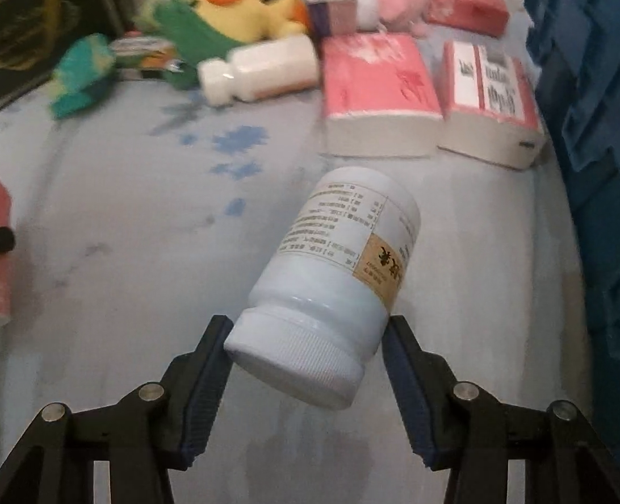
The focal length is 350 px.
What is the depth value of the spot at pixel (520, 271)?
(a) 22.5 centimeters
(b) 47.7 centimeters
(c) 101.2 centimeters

a

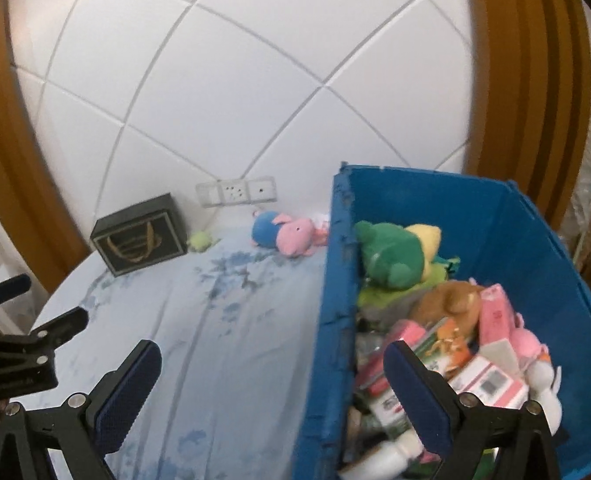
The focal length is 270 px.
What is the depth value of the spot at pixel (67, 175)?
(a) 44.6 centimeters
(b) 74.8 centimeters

b

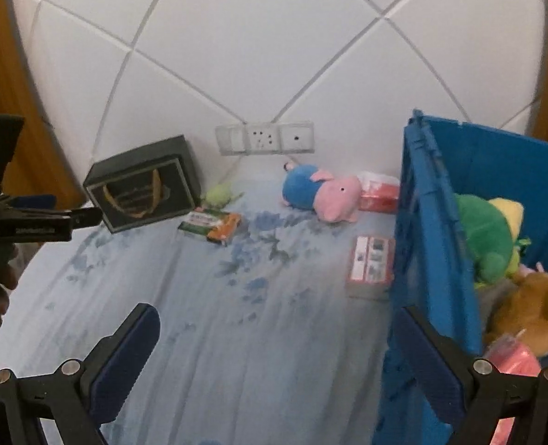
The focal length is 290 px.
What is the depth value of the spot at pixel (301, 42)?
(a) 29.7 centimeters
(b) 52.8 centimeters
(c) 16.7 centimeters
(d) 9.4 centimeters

b

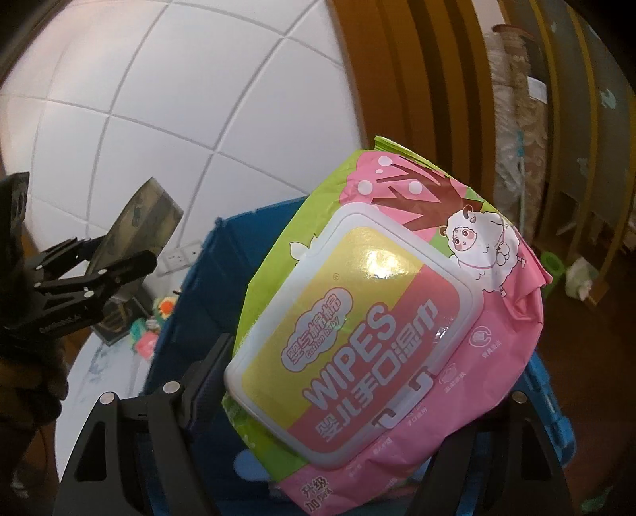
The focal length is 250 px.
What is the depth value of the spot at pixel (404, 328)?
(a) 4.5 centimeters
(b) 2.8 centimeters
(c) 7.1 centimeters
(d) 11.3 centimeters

c

